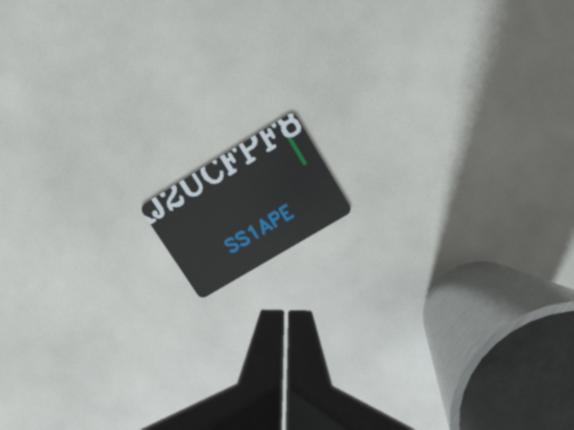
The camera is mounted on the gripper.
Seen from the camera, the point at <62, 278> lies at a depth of 24 cm.
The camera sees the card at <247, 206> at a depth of 23 cm.
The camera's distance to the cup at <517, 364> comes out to 23 cm.
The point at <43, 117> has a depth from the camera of 22 cm.
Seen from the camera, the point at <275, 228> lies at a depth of 23 cm.
